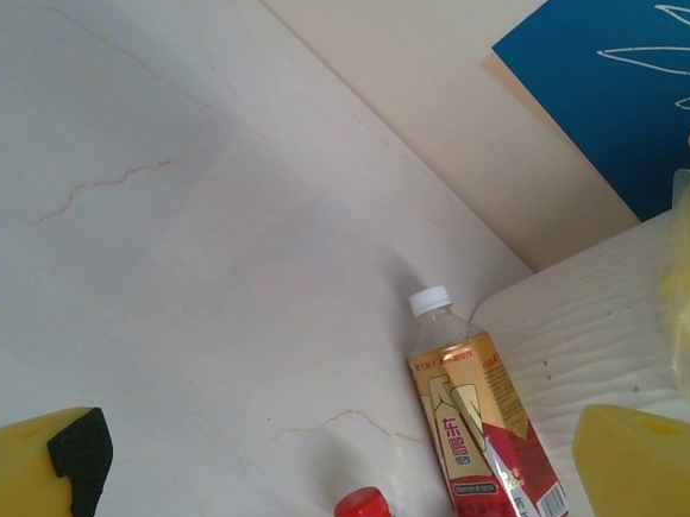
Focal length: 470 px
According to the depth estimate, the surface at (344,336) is 34 centimetres from the camera.
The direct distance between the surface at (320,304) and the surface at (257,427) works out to 10 centimetres.
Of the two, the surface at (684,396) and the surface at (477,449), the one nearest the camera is the surface at (684,396).
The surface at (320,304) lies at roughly 34 centimetres from the camera.
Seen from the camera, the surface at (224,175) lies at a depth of 33 centimetres.
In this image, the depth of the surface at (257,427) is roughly 28 centimetres.
